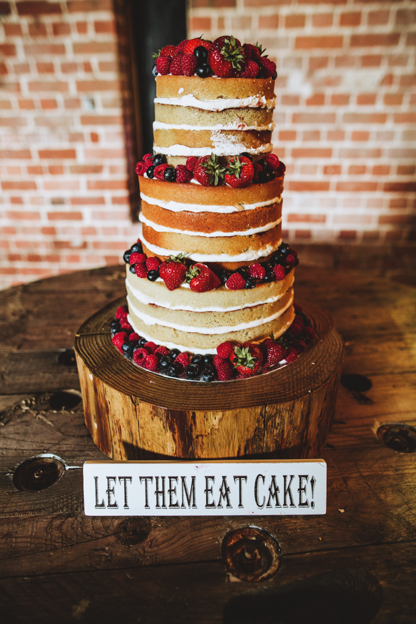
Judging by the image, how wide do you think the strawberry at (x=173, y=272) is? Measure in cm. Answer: 3.5 cm or so.
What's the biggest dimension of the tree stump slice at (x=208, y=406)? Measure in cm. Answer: Roughly 32.9 cm at its longest.
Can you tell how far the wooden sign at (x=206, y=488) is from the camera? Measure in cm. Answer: It's about 66.2 cm away.
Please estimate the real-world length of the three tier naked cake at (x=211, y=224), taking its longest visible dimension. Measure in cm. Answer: Probably 44.3 cm.
